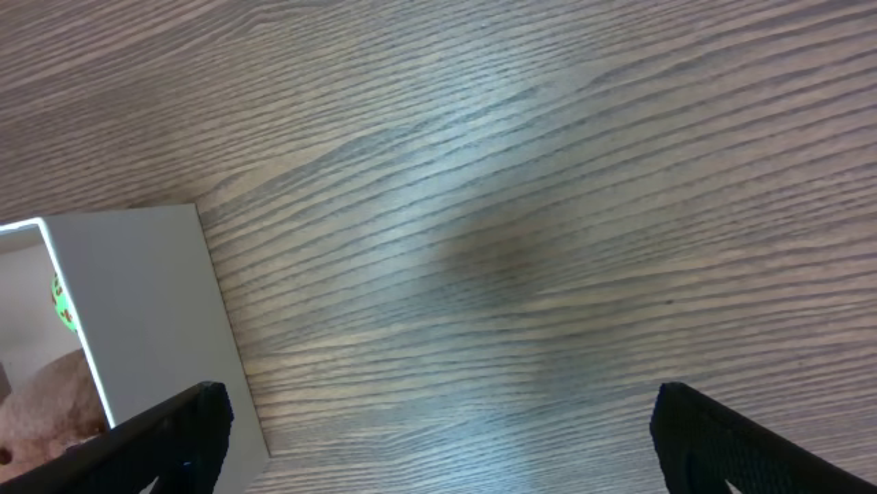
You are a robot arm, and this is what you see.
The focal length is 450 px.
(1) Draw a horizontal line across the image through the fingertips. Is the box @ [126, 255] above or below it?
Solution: above
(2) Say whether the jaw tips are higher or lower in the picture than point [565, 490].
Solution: higher
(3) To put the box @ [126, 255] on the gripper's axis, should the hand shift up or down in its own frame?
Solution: down
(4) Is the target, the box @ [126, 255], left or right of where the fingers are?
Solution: left
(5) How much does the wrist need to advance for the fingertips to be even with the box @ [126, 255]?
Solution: approximately 13.0 centimetres
